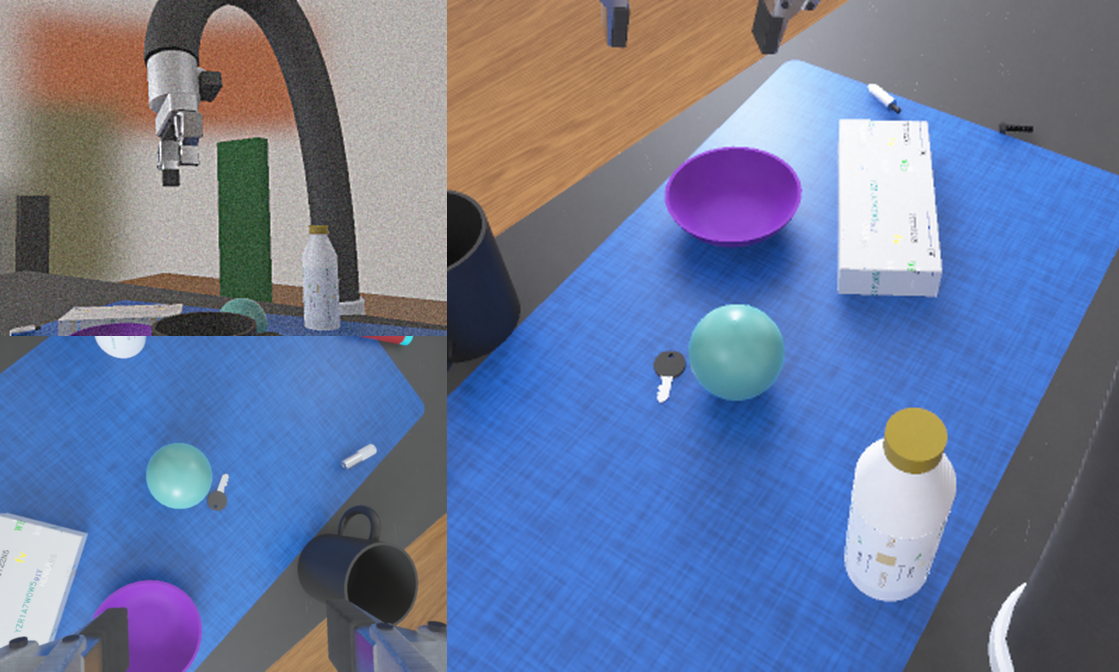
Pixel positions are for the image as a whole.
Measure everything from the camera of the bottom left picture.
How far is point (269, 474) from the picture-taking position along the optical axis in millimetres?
368

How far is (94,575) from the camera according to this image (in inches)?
12.55

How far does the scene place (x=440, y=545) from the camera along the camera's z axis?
148.3 cm

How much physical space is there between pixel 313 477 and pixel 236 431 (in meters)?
0.11

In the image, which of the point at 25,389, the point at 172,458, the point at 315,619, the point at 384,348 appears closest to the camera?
the point at 172,458

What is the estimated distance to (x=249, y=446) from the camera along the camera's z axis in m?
0.36

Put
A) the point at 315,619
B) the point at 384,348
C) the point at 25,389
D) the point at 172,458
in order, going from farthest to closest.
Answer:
1. the point at 384,348
2. the point at 315,619
3. the point at 25,389
4. the point at 172,458

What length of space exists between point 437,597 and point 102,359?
1.76 metres

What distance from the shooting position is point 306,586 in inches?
14.23

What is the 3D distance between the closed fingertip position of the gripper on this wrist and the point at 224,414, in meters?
0.28

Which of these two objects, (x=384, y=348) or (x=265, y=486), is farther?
(x=384, y=348)

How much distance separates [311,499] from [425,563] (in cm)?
141.3

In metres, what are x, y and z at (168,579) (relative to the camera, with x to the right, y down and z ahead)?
(-0.061, 0.084, 0.338)

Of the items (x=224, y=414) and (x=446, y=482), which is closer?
(x=224, y=414)

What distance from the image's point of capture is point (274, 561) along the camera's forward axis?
36.9cm

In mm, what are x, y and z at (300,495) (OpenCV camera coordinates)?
(97, -10, 378)

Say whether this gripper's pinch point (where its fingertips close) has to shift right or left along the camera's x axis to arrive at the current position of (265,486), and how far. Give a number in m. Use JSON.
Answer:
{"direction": "right", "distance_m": 0.050}

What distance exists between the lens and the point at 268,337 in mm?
369

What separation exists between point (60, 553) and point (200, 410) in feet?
0.69

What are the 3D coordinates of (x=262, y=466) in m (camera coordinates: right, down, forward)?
(0.047, -0.045, 0.366)

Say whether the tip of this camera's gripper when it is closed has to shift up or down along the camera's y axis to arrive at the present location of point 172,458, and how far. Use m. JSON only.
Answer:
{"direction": "up", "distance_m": 0.092}

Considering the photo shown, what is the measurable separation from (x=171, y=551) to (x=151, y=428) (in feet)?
0.45

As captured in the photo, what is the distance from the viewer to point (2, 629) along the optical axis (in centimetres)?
27.2

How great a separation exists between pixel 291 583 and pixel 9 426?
1.161 feet

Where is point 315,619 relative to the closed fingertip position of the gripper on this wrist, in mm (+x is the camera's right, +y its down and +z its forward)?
(115, 95, 263)

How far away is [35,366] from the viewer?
0.31m

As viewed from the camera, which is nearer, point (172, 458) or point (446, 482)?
point (172, 458)
